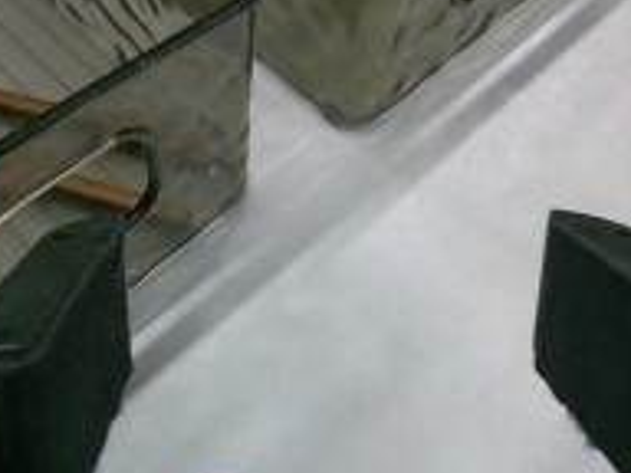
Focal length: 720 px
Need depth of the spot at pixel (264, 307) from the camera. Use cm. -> 18.9cm.
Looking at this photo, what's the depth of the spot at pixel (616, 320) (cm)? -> 8.4cm.
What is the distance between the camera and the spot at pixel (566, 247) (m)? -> 0.093m.
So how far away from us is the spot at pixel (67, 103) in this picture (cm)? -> 12.2cm.
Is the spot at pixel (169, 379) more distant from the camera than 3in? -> Yes.
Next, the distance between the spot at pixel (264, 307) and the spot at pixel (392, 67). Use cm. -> 7.6cm.
